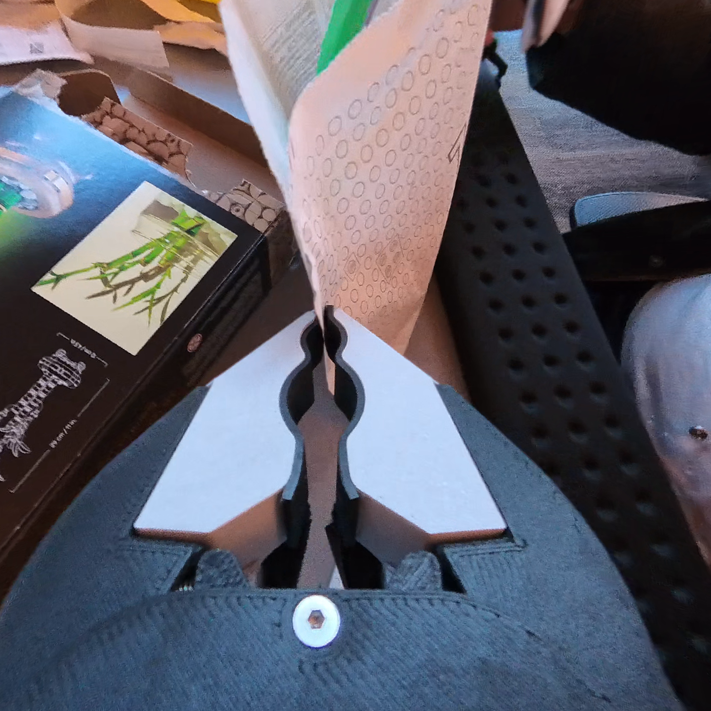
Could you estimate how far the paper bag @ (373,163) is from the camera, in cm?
12.7cm.
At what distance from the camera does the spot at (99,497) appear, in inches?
2.7in.
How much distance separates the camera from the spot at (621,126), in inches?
14.7in.
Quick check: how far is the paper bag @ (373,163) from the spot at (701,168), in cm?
187.7cm.
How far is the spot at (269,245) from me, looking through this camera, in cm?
22.8cm.
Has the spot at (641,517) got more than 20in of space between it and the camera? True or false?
False.
